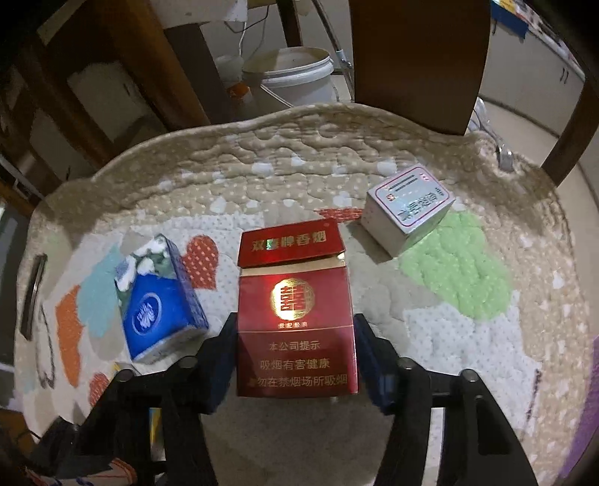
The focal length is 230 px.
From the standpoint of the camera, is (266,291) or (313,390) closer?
(313,390)

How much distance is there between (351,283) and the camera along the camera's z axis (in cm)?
13.2

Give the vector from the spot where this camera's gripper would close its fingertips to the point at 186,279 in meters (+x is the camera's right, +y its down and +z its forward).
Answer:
(-0.073, -0.022, 0.011)

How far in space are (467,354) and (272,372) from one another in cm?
11.3

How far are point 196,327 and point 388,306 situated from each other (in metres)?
0.11

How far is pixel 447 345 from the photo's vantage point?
4.15 inches

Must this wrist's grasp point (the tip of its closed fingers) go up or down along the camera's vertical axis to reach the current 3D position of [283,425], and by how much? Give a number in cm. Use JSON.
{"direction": "down", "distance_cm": 5.7}

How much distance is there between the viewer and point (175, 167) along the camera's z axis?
169 mm

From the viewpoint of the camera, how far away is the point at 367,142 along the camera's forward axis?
0.15 metres

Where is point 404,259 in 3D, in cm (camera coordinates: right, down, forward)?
(6.9, 0.1, 13.4)

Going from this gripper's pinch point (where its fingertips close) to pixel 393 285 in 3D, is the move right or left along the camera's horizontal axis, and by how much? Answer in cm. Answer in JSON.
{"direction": "right", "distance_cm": 5.7}

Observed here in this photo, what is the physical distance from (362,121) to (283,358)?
0.522 feet

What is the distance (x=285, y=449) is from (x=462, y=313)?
5.20 inches

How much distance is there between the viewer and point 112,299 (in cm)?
15.3

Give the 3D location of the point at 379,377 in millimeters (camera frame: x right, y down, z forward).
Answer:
(29, 42, 69)

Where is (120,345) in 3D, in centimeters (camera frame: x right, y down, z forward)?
(-13.8, 7.0, 13.3)

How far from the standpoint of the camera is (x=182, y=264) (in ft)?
0.49

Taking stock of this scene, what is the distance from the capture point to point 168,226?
0.17 meters

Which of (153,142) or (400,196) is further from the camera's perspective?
(153,142)

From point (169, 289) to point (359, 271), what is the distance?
113mm

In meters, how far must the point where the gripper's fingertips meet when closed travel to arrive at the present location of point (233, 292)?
0.04

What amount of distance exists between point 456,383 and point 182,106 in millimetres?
230

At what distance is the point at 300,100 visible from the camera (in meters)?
0.56

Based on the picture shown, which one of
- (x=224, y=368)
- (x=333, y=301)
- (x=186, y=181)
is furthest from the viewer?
(x=186, y=181)

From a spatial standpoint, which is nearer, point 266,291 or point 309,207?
point 266,291

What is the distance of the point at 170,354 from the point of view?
12.6 centimetres

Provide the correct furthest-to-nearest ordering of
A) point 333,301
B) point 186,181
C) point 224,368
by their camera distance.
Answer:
point 186,181, point 333,301, point 224,368
